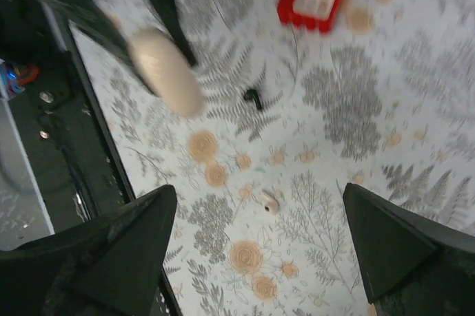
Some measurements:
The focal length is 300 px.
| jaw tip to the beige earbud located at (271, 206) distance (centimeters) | 21.0 |
